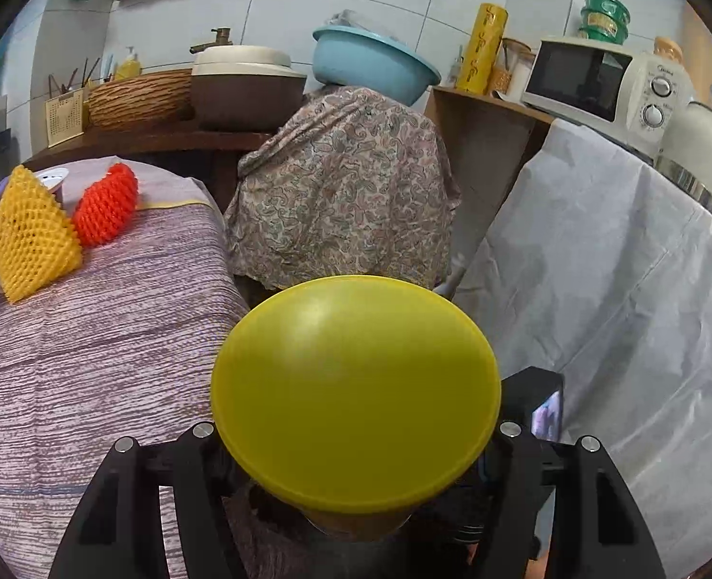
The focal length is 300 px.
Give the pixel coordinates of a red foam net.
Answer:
[106,205]

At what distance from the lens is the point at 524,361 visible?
1.430ft

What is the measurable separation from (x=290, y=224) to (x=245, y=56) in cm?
38.3

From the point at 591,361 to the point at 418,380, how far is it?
412 millimetres

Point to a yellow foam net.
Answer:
(27,236)

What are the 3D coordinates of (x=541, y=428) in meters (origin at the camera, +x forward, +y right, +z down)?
(0.132, 0.109, 0.080)

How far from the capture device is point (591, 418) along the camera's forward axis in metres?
0.282

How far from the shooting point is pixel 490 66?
0.646 meters

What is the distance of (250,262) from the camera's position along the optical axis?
684 mm

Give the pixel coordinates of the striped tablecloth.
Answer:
[94, 358]

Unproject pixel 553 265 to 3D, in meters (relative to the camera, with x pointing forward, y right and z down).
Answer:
(0.386, 0.311, -0.039)

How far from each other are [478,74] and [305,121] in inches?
23.49

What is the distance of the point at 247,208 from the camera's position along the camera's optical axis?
61.0cm

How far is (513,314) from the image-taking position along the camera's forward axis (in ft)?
1.500

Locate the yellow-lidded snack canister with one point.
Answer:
(356, 389)

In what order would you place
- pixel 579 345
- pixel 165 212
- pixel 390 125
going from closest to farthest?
pixel 165 212 < pixel 579 345 < pixel 390 125

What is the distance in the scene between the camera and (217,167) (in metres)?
0.561

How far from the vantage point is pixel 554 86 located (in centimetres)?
46.0

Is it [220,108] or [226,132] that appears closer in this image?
[220,108]

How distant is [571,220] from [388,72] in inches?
19.14

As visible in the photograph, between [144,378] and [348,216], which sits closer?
[144,378]
